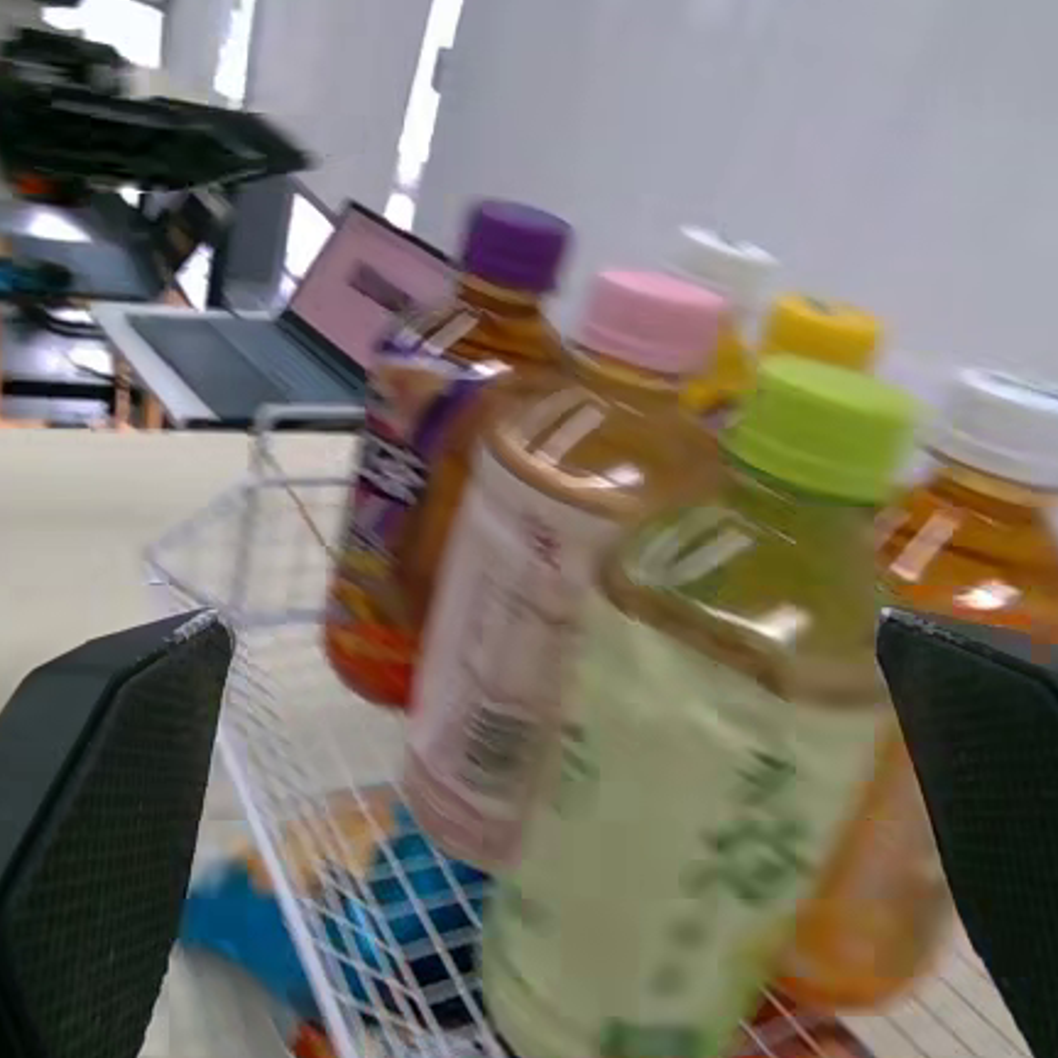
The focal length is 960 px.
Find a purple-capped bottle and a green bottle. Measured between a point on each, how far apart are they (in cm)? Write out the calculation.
Purple-capped bottle: at (442, 368), depth ~ 27.2 cm
Green bottle: at (731, 706), depth ~ 16.4 cm
Gap in the image plane ~ 9.6 cm
Depth gap = 27.2 - 16.4 = 10.8 cm
Total distance = sqrt(gap in the image plane**2 + depth gap**2) = sqrt(9.6**2 + 10.8**2) = 14.4 cm
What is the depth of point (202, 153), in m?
0.363
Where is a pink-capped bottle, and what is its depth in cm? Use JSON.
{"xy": [593, 446], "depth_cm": 21.6}
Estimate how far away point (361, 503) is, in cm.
30.0
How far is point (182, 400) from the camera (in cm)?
109.3
